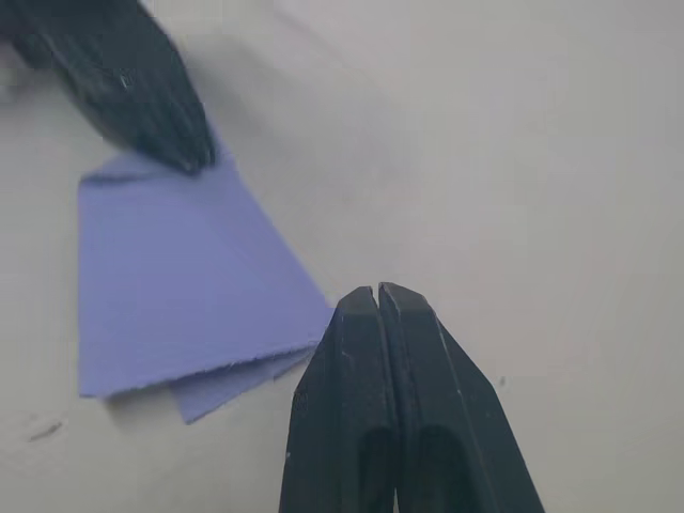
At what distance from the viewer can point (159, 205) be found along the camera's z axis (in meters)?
0.141

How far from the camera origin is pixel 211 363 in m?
0.107

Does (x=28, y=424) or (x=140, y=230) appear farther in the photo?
(x=140, y=230)

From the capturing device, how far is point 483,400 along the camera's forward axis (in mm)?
64

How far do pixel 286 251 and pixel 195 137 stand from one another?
0.057 metres

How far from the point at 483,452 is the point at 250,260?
92 mm

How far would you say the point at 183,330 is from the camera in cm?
11.1

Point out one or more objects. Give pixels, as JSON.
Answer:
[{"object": "paper", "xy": [172, 278]}]

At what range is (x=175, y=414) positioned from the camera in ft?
0.338

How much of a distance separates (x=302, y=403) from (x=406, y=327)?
0.021 metres

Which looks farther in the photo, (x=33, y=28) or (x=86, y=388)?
(x=33, y=28)

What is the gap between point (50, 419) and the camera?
3.92 inches

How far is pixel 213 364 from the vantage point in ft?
0.349

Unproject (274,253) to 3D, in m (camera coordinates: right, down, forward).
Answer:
(-0.022, 0.000, 0.135)

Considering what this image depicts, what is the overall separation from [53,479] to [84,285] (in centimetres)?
4.8

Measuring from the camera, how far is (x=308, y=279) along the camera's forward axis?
130mm

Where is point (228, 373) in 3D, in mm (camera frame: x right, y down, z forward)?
(-30, 32, 110)

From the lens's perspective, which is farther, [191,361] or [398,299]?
[191,361]
